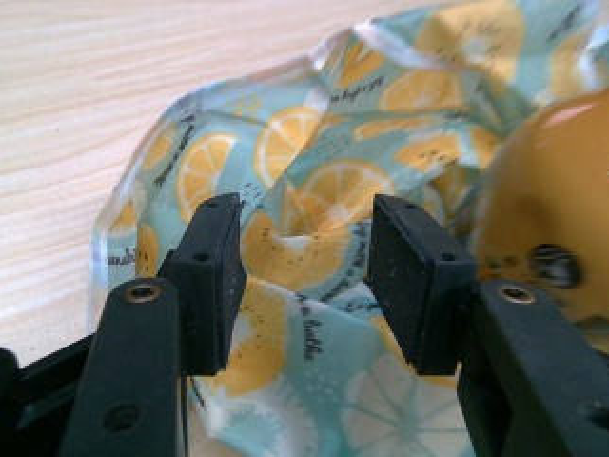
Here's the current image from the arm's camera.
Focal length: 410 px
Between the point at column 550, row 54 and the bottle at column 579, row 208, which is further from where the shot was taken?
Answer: Probably the point at column 550, row 54.
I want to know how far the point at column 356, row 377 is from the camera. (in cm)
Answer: The depth is 13.2cm.
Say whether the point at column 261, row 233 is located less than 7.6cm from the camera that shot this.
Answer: No.
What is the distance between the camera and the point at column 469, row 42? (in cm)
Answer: 16.8cm.
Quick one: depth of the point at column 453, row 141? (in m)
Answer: It's roughly 0.175m from the lens.
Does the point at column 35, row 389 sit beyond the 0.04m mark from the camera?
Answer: Yes.
